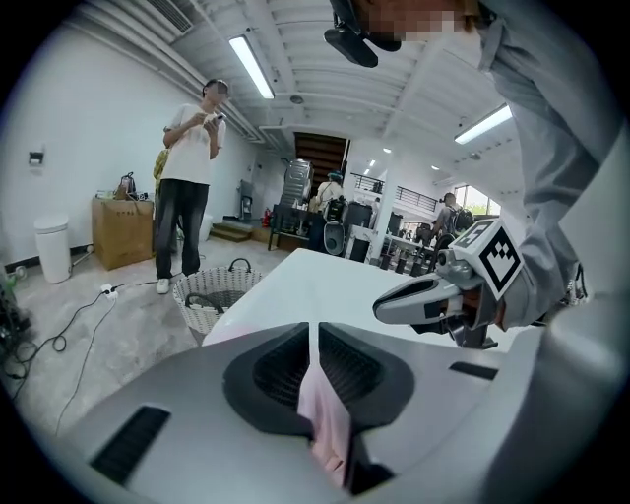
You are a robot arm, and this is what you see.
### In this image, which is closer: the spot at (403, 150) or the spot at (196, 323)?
The spot at (196, 323)

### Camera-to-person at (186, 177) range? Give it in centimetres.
76 cm

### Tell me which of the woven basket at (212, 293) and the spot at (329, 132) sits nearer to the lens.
The woven basket at (212, 293)

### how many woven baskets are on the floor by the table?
just one

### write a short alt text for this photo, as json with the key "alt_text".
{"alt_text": "fisheye view from a gripper over a white table in a busy workshop, with a person in a white t-shirt standing nearby"}

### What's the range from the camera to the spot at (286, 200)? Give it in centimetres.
314 cm

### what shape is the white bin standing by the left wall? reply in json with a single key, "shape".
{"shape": "cylindrical"}

